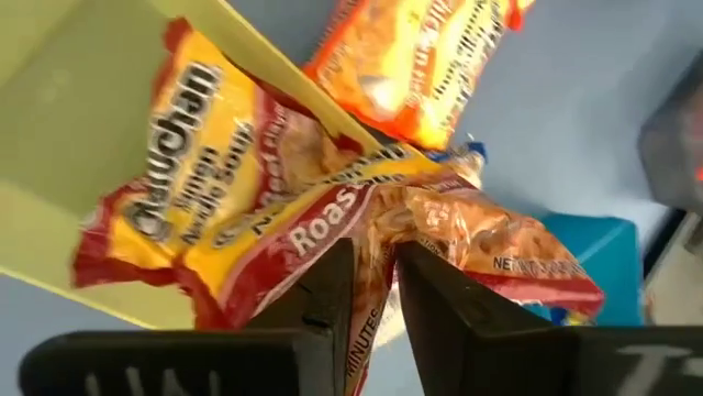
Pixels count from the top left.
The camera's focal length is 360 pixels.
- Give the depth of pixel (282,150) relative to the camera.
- 17.4 cm
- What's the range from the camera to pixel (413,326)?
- 8.9 cm
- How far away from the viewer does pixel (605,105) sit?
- 36.3 cm
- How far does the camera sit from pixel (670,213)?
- 47.2 cm
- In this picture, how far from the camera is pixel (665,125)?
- 38.3 cm
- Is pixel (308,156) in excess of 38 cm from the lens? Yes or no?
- no
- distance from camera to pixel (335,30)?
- 20.7 cm
